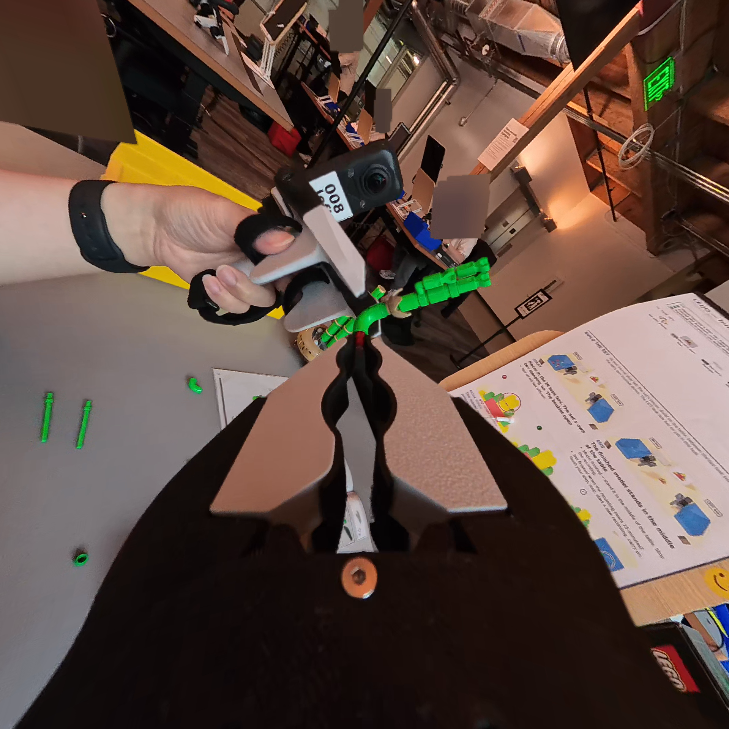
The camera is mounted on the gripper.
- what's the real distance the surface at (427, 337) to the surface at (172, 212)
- approx 328.2 cm
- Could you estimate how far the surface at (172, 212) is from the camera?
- The surface at (172, 212) sits about 20.6 cm away.
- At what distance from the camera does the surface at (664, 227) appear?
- Around 489.0 cm.
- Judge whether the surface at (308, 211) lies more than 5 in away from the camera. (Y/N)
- Y
